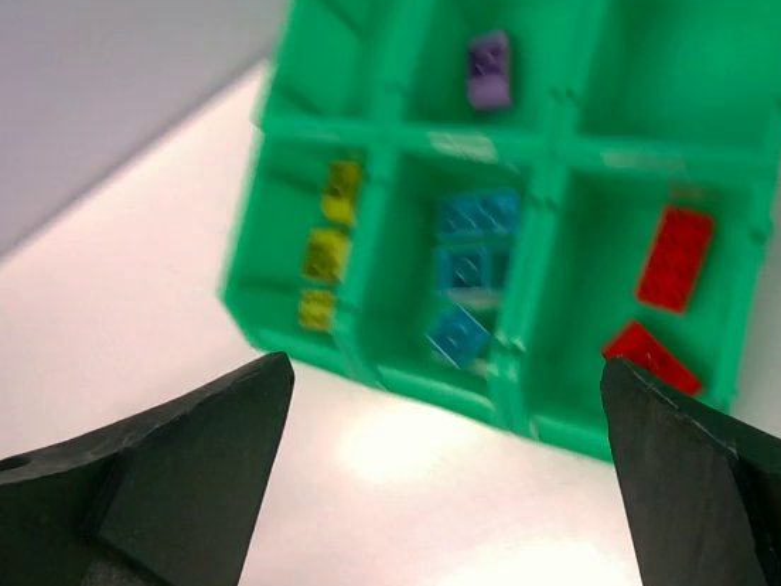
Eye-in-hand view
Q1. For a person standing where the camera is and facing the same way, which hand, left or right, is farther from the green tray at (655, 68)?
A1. left

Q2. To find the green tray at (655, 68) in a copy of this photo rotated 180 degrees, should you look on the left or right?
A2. left

